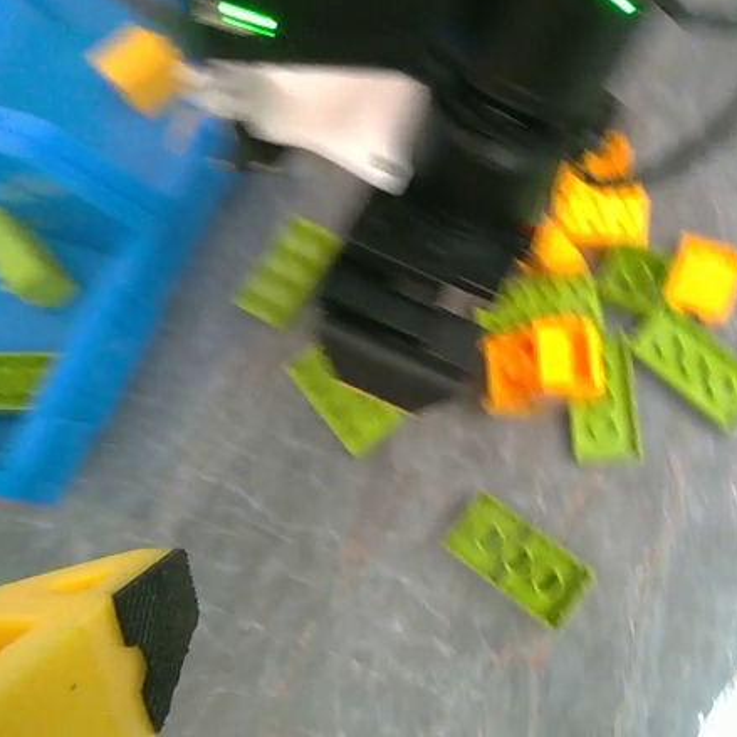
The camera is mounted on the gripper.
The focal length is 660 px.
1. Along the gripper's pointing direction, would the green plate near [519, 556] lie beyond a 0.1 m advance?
Yes.
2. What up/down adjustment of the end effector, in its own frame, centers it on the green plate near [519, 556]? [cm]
The gripper should go 15.0 cm down.
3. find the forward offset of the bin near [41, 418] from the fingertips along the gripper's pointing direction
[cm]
About 19.0 cm, forward only.
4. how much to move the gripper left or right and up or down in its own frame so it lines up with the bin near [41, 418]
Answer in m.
You'd move 0.207 m to the left and 0.099 m down.
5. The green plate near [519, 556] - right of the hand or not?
Yes.
